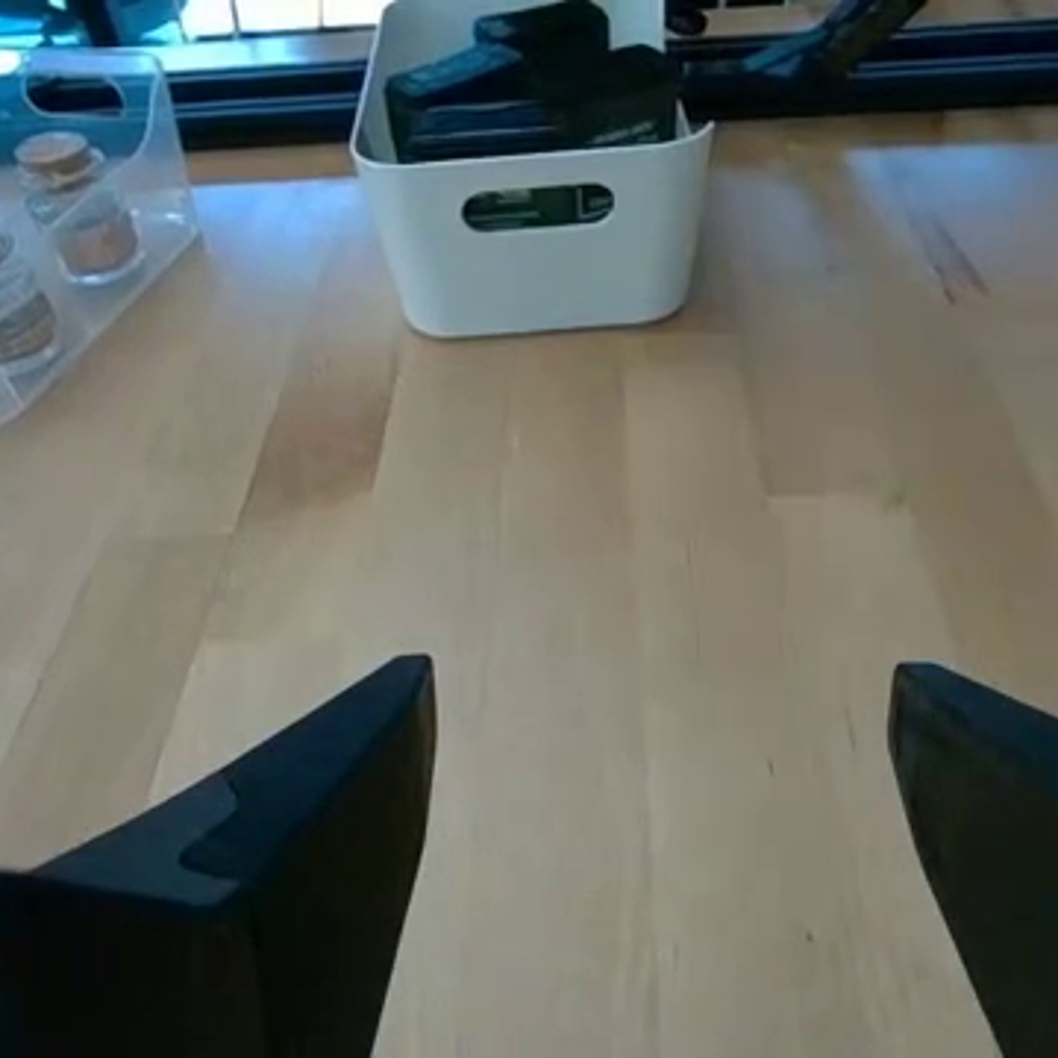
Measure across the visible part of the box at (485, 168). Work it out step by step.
Physical span ≈ 13.0 cm
Edges: (357, 168), (703, 168)
Span in the image = 703 - 357 = 346 px
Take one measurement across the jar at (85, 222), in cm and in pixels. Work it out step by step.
Physical span ≈ 7.0 cm
Edges: (42, 132), (113, 281)
Span in the image = sqrt((113 - 42)^2 + (281 - 132)^2) = 165 px
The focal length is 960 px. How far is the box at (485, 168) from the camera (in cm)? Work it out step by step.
Depth = focal length * physical span / span in the image = 960 * 13.0 / 346 = 36.1 cm
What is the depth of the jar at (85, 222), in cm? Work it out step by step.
Depth = focal length * physical span / span in the image = 960 * 7.0 / 165 = 40.7 cm
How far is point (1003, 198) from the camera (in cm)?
45.8
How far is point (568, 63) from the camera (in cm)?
38.6
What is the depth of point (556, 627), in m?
0.299
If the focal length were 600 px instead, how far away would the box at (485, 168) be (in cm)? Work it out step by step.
Depth = focal length * physical span / span in the image = 600 * 13.0 / 346 = 22.5 cm
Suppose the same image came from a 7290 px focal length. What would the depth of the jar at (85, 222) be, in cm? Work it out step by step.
Depth = focal length * physical span / span in the image = 7290 * 7.0 / 165 = 309.3 cm
